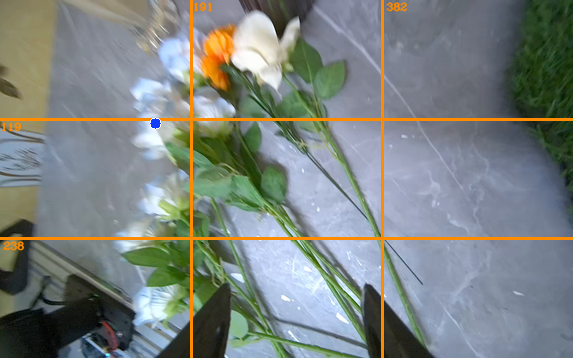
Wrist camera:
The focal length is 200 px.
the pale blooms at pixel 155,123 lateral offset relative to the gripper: left: 159 millimetres
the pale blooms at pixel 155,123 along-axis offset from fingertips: 167 millimetres
